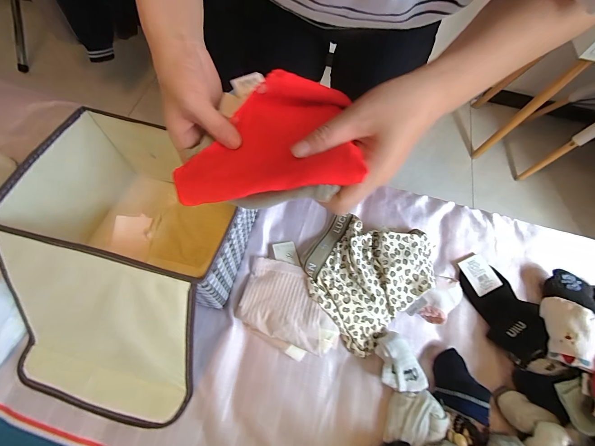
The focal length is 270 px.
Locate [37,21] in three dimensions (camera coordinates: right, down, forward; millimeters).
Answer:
(-1277, -990, 1327)

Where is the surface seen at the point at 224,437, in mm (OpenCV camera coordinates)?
(-98, 288, 362)

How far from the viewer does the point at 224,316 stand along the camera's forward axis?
16.60 inches

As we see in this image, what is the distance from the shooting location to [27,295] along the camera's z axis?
339 millimetres

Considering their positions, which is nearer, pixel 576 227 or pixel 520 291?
pixel 520 291

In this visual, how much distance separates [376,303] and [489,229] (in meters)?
0.285

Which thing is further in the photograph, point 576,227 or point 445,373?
point 576,227

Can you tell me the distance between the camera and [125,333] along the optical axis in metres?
0.326

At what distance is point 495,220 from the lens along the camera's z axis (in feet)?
1.773

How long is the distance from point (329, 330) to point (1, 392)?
470mm

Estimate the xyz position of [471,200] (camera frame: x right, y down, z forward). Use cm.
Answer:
(74.9, -9.8, 116.7)

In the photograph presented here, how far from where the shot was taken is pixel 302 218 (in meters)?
0.500

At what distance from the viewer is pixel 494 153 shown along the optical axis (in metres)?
1.254

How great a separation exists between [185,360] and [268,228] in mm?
238

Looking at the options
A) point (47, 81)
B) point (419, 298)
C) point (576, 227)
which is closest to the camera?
point (419, 298)

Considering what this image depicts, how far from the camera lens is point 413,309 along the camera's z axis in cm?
42.1

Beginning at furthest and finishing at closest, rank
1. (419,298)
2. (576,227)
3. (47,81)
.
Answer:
1. (47,81)
2. (576,227)
3. (419,298)

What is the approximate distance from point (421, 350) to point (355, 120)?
383 mm

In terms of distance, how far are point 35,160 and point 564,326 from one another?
72.1cm

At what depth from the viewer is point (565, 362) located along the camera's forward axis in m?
0.351

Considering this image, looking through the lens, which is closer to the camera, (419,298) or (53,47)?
(419,298)

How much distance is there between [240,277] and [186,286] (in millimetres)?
155

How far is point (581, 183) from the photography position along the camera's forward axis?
112.0 centimetres
